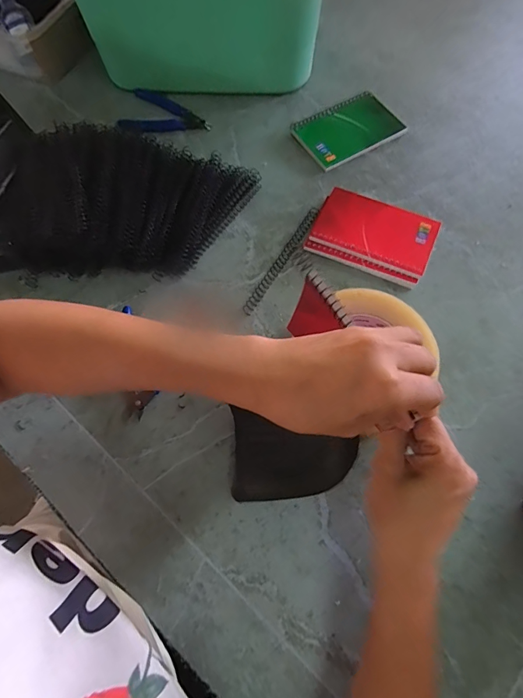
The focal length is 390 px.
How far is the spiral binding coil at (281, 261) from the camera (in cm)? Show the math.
Edges: (318, 209), (245, 313)
Physical span ≈ 14.4 cm
Span in the image = sqrt((318 - 245)^2 + (313 - 209)^2) = 127 px
Depth = focal length * physical span / span in the image = 390 * 14.4 / 127 = 44.2 cm
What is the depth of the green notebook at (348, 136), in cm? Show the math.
Edges: (305, 149), (389, 110)
Physical span ≈ 12.2 cm
Span in the image = sqrt((389 - 305)^2 + (149 - 110)^2) = 93 px
Depth = focal length * physical span / span in the image = 390 * 12.2 / 93 = 51.2 cm
